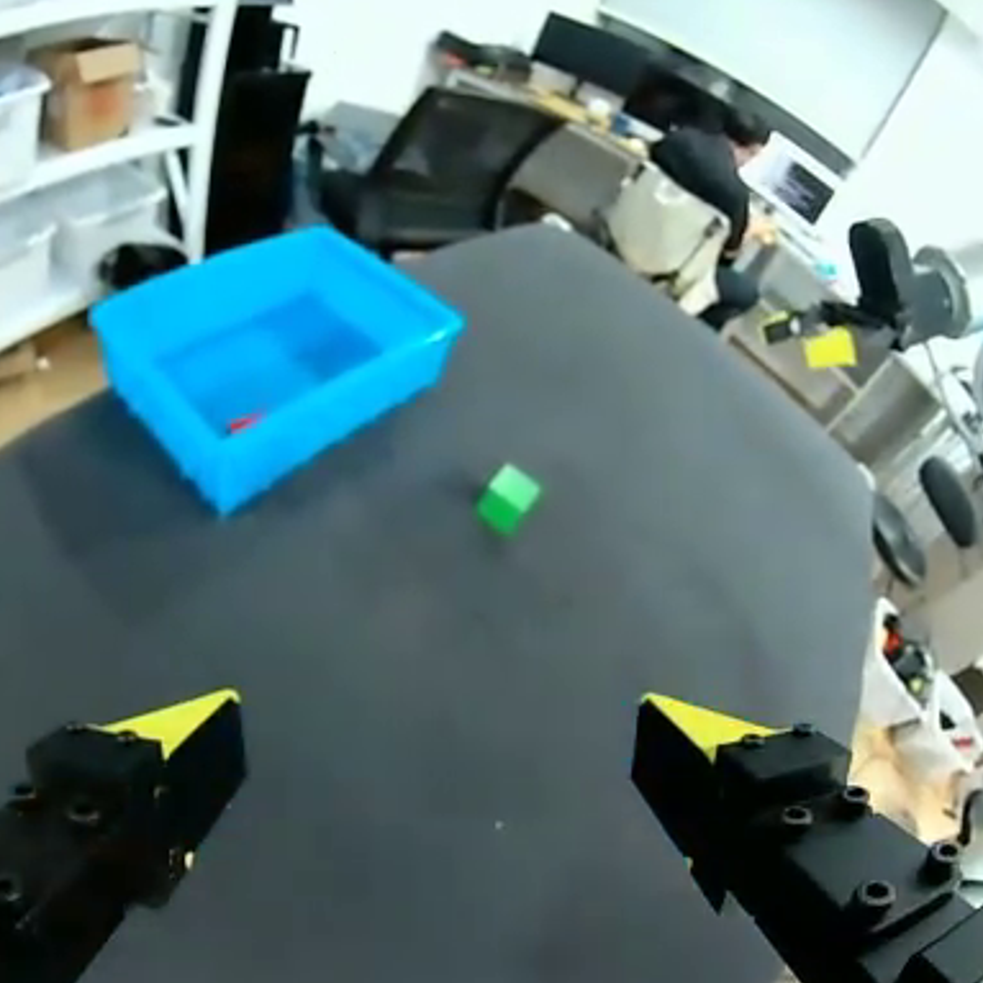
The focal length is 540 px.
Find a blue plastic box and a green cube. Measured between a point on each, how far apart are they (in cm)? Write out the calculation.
Blue plastic box: at (252, 355), depth ≈ 40.8 cm
Green cube: at (509, 496), depth ≈ 36.8 cm
Gap in the image plane ≈ 22.9 cm
Depth gap = 40.8 - 36.8 = 4.0 cm
Straight-line distance = sqrt(gap in the image plane^2 + depth gap^2) = sqrt(22.9^2 + 4.0^2) = 23.2 cm
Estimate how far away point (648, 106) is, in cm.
215.0
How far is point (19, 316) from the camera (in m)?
1.040
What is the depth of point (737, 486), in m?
0.522
